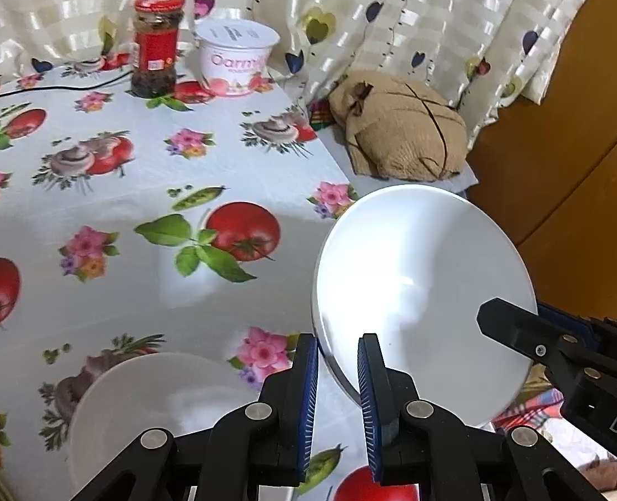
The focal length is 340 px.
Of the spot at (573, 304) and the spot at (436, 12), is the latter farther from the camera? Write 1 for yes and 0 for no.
0
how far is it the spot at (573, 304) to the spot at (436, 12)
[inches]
About 31.7 in.
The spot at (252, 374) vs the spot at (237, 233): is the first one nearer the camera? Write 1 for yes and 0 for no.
1
